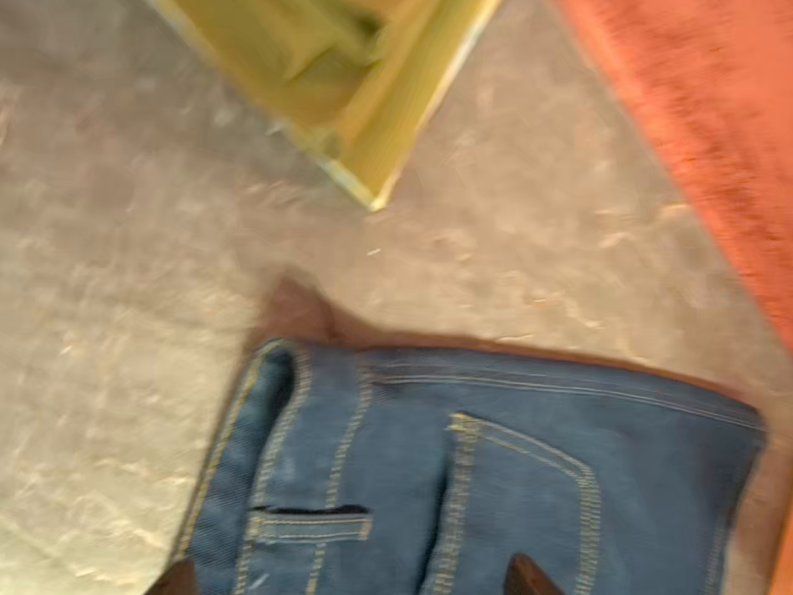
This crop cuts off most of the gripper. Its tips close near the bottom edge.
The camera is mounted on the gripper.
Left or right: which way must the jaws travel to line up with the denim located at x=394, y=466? Right
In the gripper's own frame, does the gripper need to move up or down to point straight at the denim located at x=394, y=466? Down
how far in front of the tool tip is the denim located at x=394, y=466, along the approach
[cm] 11.7 centimeters
